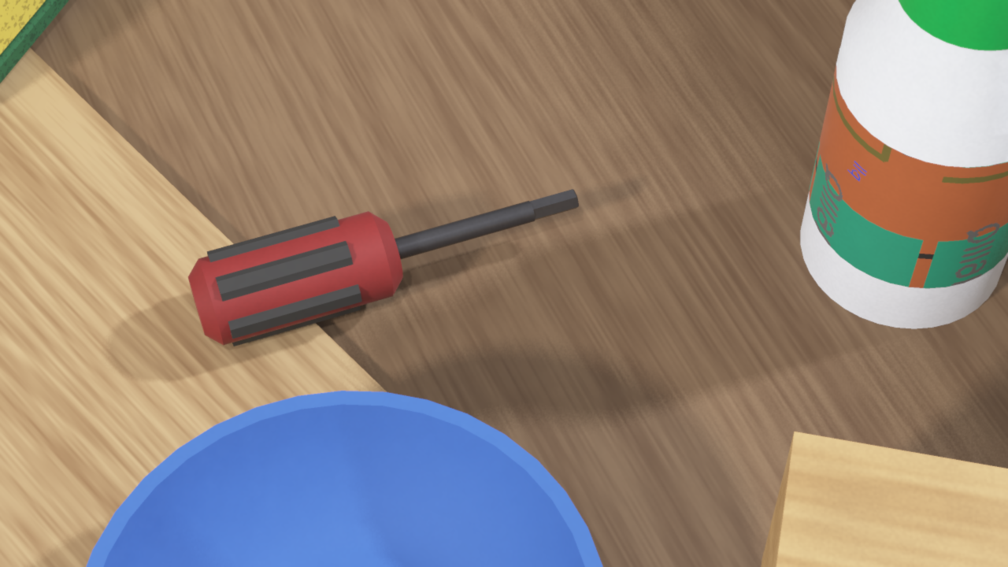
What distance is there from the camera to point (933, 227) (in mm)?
348

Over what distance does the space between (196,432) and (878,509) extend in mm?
140

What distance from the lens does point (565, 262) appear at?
387 mm

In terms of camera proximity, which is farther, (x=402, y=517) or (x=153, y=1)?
(x=153, y=1)

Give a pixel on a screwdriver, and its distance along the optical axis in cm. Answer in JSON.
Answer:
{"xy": [327, 268], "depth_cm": 36.1}

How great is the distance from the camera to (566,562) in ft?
1.05

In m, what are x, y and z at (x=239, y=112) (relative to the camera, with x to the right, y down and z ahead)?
(-0.061, -0.039, 0.412)

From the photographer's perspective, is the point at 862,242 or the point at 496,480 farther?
the point at 862,242

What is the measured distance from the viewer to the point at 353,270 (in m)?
0.36

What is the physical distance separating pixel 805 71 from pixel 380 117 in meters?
0.10

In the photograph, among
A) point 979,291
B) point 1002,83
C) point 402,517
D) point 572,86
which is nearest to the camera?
point 1002,83

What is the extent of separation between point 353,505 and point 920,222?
12.2 centimetres

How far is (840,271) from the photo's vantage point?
14.66 inches

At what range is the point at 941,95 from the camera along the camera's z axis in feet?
1.06

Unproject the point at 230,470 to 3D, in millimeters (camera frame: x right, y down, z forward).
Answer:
(-51, 35, 334)

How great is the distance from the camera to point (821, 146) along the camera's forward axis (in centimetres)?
36.2

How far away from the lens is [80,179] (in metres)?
0.40
